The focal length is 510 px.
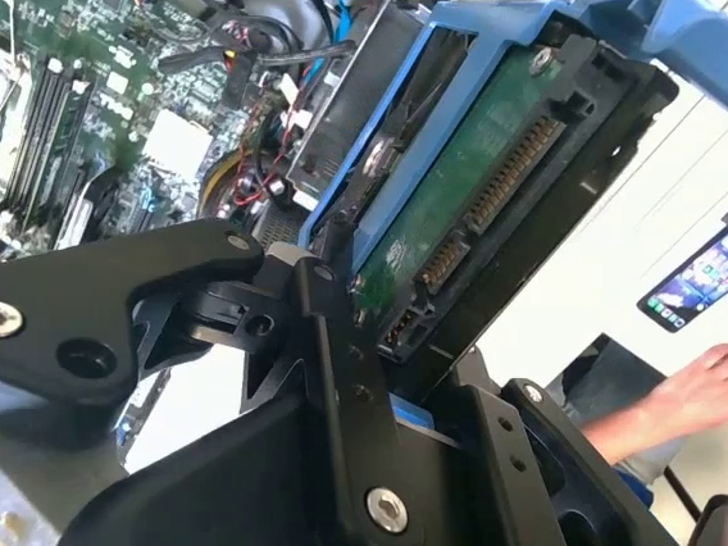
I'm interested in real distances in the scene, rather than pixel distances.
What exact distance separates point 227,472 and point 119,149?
1.407ft

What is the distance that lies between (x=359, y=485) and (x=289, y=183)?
1.131 ft

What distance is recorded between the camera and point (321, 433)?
74 mm

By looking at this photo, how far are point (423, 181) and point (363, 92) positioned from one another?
6.63 inches

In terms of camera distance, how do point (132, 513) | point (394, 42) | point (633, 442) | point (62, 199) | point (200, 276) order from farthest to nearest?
point (633, 442) > point (62, 199) > point (394, 42) > point (200, 276) > point (132, 513)

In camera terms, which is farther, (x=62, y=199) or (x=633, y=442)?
(x=633, y=442)

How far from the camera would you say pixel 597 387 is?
1.070 metres

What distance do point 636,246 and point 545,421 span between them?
0.445 metres

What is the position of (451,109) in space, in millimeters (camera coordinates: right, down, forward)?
(21, -40, 125)

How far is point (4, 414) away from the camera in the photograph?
6.0 cm

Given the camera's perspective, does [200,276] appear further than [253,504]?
Yes

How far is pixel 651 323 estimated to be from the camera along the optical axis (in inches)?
27.04

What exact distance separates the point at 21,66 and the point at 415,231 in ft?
1.395

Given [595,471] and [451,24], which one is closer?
[595,471]

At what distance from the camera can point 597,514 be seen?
0.315ft

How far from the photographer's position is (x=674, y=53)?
0.265ft

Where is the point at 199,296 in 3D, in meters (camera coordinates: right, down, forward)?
(-0.033, 0.005, 0.100)

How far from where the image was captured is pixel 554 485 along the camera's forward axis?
10.6 centimetres

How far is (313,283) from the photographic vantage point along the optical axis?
0.108 m

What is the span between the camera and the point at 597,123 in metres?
0.093

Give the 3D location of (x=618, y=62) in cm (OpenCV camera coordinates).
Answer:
(4.4, -3.7, 9.0)

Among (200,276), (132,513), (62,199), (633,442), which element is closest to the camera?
(132,513)
